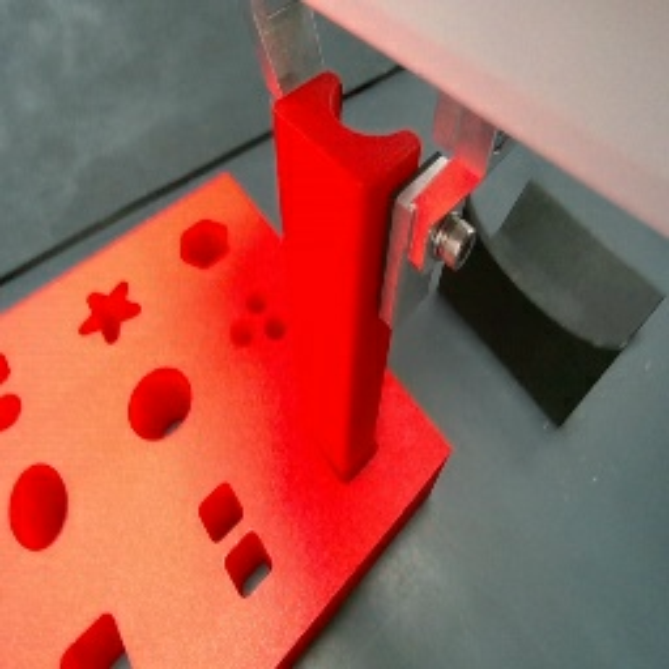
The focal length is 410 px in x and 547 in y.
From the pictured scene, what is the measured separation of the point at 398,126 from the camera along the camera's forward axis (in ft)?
1.433

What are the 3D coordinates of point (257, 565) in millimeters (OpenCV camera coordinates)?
(-39, 97, 232)

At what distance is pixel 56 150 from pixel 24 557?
0.847 feet

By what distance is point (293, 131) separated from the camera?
123 millimetres

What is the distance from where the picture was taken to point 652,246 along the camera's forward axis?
36.2 cm

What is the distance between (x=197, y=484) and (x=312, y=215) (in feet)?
0.429

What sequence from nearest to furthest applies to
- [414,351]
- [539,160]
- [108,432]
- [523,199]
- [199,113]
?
[108,432] < [414,351] < [523,199] < [199,113] < [539,160]

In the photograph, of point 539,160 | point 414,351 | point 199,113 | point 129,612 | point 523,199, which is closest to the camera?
point 129,612

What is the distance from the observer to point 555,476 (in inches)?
10.50

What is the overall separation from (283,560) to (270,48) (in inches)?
6.38

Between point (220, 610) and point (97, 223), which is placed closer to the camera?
point (220, 610)

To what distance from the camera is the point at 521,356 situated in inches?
11.28

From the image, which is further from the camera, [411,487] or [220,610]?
[411,487]

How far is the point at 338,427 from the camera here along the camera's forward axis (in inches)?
7.25

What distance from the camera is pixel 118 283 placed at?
0.269 m

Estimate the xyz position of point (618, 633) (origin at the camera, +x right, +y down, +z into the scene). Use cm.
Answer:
(16.3, 12.4, 22.7)

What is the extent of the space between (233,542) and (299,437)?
51mm

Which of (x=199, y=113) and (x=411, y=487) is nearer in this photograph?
(x=411, y=487)

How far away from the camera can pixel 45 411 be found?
0.746 feet

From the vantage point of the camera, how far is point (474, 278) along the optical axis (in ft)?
0.974

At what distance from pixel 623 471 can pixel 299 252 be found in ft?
0.837

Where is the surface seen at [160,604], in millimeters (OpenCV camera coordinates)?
(-76, 92, 185)

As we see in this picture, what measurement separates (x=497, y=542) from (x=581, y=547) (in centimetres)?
5.1
